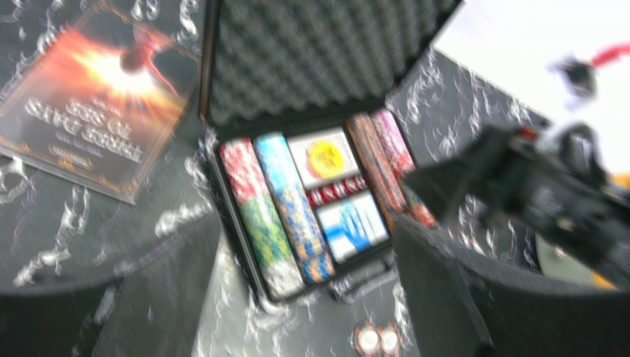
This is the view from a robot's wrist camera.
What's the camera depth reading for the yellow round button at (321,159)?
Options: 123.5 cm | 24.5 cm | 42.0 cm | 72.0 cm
42.0 cm
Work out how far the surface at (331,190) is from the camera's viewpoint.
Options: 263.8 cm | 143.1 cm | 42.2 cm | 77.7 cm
42.2 cm
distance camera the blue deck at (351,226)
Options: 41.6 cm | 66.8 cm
41.6 cm
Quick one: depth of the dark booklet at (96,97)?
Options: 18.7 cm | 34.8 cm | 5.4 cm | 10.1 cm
34.8 cm
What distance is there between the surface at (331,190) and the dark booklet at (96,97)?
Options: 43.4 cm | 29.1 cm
29.1 cm
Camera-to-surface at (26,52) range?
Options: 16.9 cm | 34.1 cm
34.1 cm
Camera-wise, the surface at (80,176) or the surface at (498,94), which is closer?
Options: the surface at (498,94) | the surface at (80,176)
the surface at (80,176)
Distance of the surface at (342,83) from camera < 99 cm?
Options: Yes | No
Yes
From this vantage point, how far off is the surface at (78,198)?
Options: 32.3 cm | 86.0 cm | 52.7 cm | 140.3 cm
32.3 cm
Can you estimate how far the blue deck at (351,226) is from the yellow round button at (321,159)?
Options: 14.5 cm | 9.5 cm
9.5 cm
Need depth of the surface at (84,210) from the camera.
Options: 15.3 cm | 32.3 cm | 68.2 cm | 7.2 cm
32.3 cm
